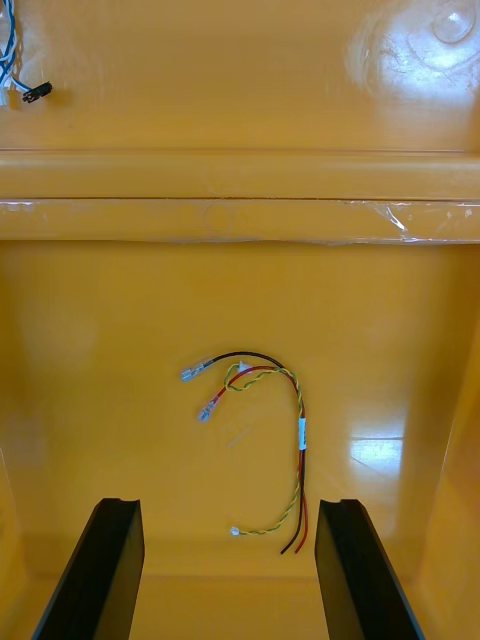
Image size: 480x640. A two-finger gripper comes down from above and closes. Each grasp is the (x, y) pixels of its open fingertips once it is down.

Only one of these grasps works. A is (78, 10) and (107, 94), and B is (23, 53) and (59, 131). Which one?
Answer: B

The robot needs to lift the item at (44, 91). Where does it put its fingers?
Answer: [[24, 66], [52, 123]]

